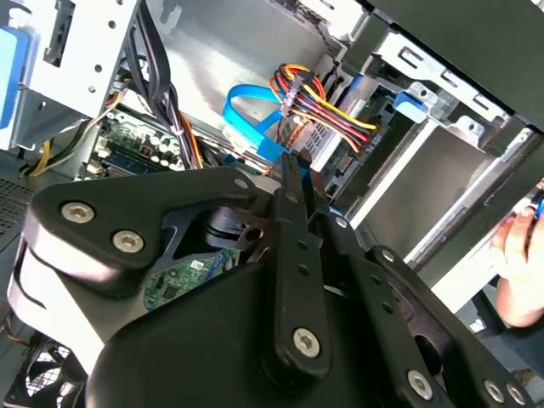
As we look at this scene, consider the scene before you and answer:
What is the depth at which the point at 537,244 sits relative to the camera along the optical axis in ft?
1.224

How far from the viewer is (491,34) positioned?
143mm

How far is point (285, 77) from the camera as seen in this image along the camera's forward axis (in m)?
0.181

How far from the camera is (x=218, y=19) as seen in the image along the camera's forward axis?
0.936ft

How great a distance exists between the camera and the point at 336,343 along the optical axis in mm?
78

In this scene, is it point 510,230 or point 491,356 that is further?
point 510,230

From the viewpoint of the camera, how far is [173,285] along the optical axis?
404 mm

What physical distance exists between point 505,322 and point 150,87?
0.804 metres

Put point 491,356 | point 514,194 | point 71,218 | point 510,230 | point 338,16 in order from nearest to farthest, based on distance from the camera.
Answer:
point 71,218
point 491,356
point 338,16
point 514,194
point 510,230

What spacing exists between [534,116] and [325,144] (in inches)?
4.09

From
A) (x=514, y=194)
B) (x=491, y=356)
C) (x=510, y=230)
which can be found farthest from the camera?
(x=510, y=230)

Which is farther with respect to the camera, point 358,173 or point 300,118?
point 300,118

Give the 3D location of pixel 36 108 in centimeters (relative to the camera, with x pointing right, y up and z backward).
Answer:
(-12.4, 4.9, -17.6)

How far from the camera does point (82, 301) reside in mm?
66

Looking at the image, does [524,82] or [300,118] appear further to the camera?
[300,118]

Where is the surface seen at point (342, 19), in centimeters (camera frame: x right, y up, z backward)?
(3.0, 7.7, -14.1)

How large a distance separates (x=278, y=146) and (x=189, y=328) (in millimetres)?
121

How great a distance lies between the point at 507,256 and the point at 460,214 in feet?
0.931

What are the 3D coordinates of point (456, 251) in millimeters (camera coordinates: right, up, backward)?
(111, -30, -200)

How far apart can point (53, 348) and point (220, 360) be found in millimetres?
361

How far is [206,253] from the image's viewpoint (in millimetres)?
114

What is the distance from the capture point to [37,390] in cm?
29.7

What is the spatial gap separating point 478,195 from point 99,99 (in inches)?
8.08
